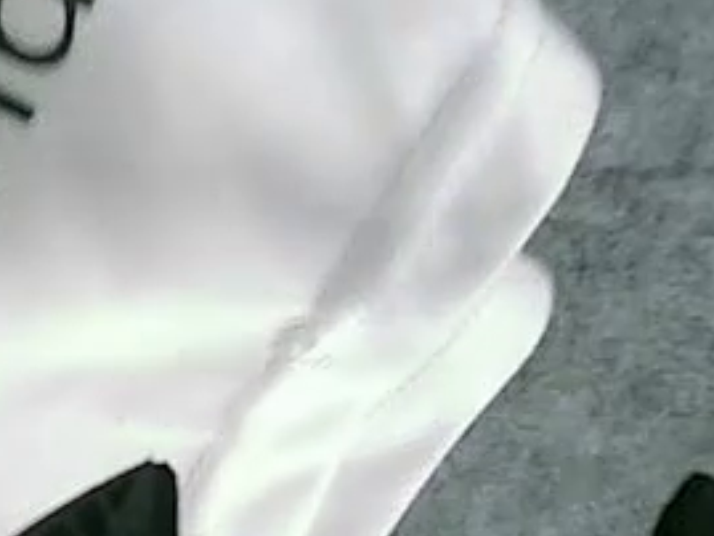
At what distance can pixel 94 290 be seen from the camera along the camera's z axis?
0.181 meters

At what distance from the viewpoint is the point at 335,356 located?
0.187 metres

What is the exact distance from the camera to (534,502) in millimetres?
206

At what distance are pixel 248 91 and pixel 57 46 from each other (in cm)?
3.0

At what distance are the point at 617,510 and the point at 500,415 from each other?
0.027 m

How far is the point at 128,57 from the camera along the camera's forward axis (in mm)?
182

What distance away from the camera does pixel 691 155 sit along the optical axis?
200mm

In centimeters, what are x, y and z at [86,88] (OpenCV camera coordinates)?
(-4.1, -2.7, 18.1)

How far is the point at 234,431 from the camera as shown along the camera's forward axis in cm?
18.9

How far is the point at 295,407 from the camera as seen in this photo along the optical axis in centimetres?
18.9

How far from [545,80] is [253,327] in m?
0.059

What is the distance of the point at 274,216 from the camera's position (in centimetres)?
18.6

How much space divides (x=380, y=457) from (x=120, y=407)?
43 mm

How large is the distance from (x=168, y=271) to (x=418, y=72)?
49 millimetres

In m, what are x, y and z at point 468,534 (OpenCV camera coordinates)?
(0.019, 0.045, 0.206)

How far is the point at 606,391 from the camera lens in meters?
0.205

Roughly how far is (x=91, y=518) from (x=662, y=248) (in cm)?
11.9

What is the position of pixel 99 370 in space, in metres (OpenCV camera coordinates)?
(-0.040, 0.016, 0.184)
